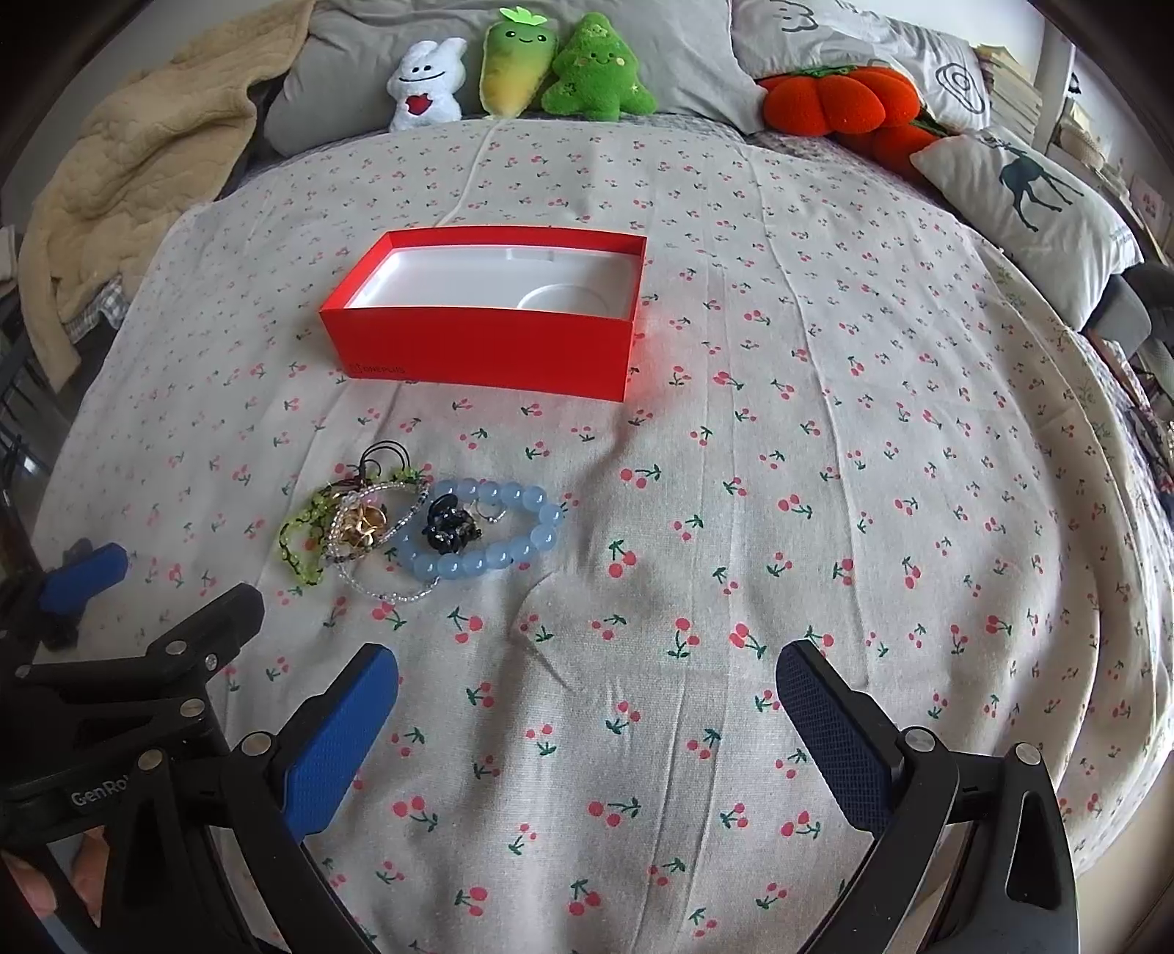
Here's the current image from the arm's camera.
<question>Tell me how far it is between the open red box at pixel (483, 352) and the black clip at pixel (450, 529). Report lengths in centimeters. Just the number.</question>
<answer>9.5</answer>
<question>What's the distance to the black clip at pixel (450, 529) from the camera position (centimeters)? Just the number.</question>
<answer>19.6</answer>
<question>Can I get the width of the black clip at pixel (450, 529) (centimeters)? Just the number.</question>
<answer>2.4</answer>
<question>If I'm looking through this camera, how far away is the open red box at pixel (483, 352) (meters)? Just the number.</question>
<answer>0.221</answer>
